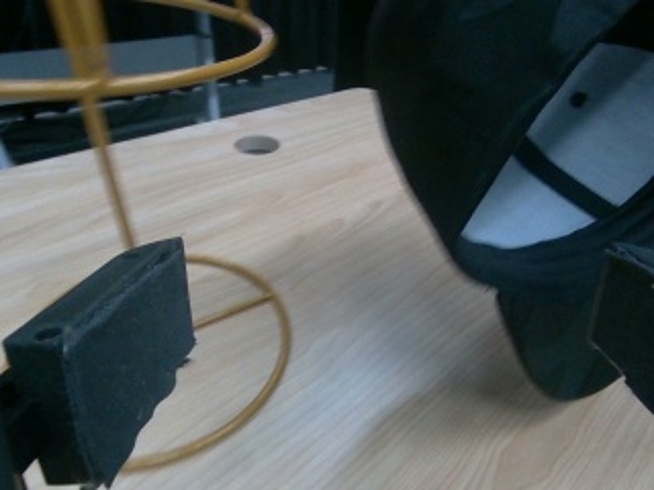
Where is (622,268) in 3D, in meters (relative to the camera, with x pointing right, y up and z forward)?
(0.057, -0.005, 0.083)

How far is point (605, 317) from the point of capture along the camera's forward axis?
8.9 centimetres

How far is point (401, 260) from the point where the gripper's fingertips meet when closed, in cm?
24.5

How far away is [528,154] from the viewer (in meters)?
0.248

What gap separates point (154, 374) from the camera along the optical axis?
0.264ft

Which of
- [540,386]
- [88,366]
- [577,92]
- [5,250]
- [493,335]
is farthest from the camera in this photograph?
[5,250]

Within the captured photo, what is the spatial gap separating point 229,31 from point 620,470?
8.036 ft

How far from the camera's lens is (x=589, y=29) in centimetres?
11.0

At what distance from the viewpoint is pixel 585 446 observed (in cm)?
23.2

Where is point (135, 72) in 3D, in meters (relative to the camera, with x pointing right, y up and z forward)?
(-0.693, 0.629, 1.644)

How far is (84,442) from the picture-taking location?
6.3cm

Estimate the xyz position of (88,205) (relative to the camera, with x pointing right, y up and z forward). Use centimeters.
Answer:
(-20.6, 3.5, 39.5)

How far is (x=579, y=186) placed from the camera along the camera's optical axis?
0.235m

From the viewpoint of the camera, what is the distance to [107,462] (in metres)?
0.067

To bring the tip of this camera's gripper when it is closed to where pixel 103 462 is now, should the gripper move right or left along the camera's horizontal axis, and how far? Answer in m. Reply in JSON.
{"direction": "left", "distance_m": 0.048}

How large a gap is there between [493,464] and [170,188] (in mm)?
347

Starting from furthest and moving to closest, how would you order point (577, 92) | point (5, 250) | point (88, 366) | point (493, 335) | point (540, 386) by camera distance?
point (5, 250)
point (493, 335)
point (577, 92)
point (540, 386)
point (88, 366)

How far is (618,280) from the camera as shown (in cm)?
8.4

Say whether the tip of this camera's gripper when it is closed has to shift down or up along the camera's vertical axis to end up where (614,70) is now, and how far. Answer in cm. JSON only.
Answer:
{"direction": "up", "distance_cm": 10.3}

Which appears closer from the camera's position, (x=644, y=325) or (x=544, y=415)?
(x=644, y=325)

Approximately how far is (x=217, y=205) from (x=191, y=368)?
17.9cm

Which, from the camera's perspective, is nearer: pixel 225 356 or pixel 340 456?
pixel 340 456

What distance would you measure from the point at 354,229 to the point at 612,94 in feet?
0.695

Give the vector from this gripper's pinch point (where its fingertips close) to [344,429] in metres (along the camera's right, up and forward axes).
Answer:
(-0.006, -0.091, 0.124)

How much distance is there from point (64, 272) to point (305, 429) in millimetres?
212

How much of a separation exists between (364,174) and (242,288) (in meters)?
0.204
